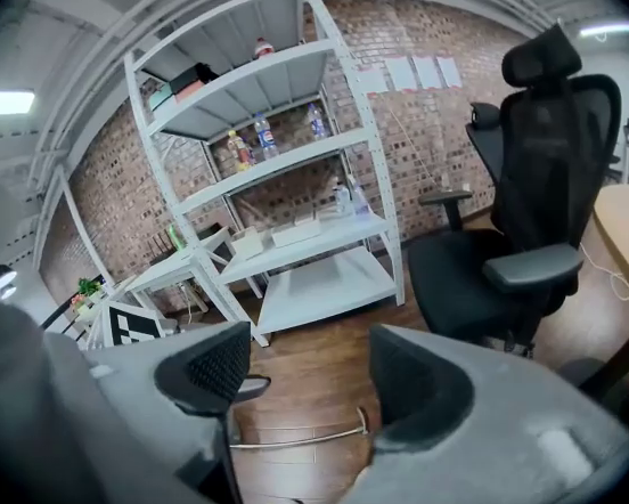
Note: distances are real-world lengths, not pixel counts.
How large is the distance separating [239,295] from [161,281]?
827 millimetres

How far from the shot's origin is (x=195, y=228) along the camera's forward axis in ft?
4.322

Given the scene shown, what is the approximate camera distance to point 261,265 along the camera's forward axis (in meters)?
0.809

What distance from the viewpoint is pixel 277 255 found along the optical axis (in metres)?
0.825

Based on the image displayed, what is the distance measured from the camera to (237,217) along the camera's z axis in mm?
1263

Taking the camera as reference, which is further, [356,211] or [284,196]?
[284,196]

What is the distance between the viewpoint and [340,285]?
1130 millimetres

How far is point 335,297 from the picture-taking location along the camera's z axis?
105.3cm

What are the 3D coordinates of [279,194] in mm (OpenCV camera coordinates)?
(-266, -440, 1254)

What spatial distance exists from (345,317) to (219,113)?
4.767 feet

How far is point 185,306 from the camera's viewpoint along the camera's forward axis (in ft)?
5.512

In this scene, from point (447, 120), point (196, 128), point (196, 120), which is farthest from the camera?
point (447, 120)

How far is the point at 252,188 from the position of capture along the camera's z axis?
1217mm

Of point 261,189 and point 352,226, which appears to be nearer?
point 352,226

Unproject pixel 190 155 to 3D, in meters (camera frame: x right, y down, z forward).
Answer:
(-0.977, -0.750, 1.054)

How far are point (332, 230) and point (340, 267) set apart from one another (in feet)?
1.656

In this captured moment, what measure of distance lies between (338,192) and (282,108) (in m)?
0.741

